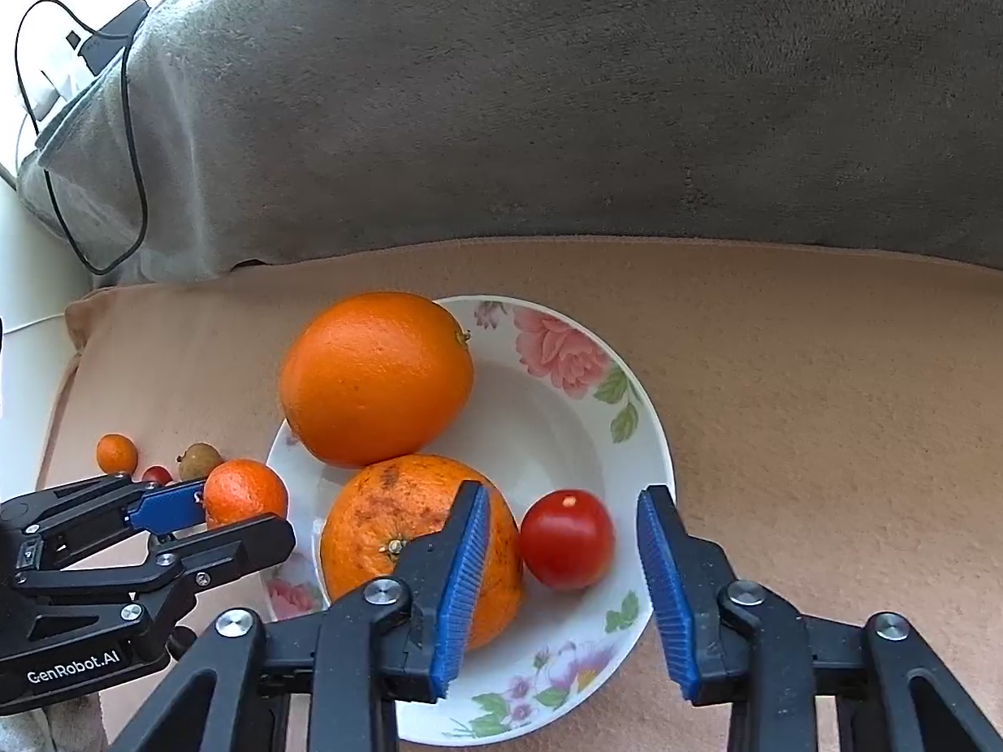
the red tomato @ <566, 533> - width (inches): 1
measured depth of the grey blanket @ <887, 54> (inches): 4
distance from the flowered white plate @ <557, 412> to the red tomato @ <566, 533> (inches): 2
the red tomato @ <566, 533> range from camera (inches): 6
